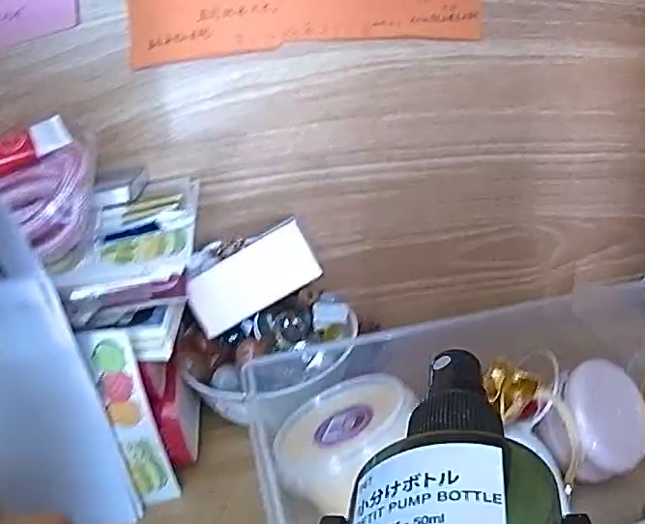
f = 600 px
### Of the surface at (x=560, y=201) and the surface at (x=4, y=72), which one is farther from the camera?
surface at (x=560, y=201)

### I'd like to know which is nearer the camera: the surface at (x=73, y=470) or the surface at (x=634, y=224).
surface at (x=73, y=470)

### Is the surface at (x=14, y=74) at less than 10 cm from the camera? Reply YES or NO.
NO

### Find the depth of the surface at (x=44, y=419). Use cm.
27.3

